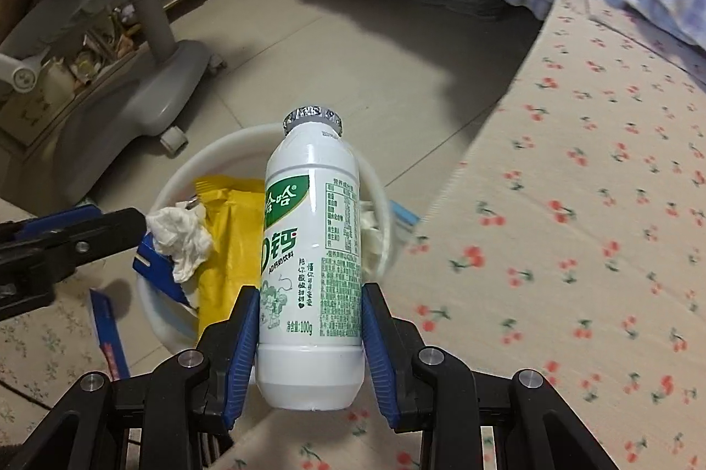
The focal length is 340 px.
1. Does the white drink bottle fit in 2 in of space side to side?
Yes.
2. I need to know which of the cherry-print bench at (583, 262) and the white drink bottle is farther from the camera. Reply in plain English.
It's the cherry-print bench.
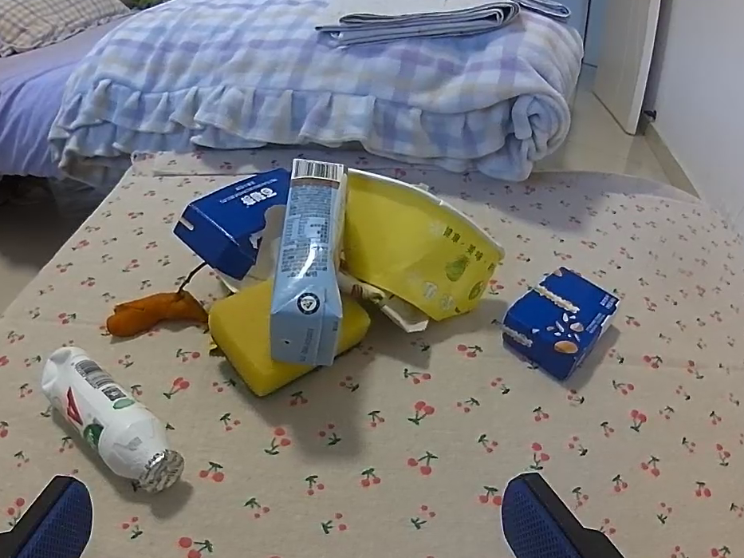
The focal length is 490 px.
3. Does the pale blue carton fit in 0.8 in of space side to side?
No.
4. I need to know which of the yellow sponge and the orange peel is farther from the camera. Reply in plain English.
It's the orange peel.
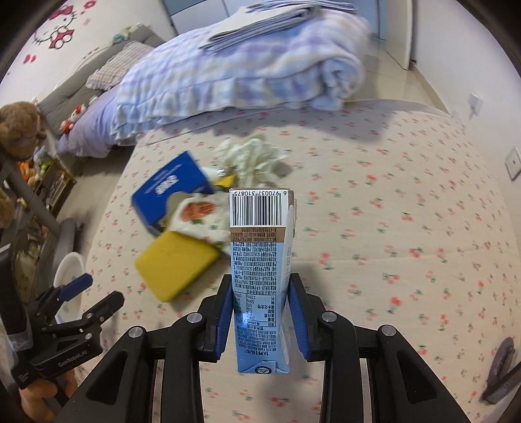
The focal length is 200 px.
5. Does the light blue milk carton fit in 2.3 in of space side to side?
Yes.
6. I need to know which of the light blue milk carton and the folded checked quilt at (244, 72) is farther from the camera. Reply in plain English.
It's the folded checked quilt.
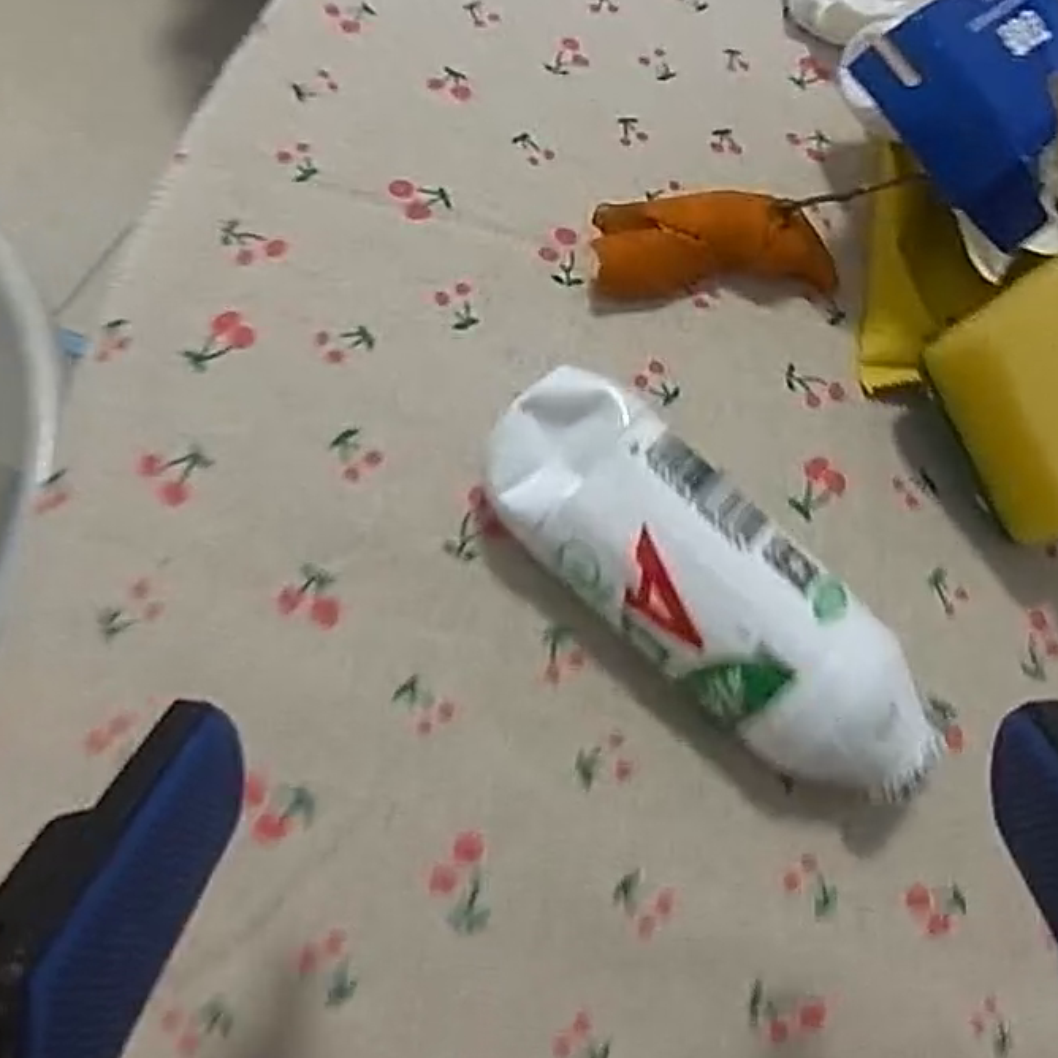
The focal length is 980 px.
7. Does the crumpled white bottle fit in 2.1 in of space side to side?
Yes.
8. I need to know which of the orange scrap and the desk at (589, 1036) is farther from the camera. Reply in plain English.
It's the orange scrap.
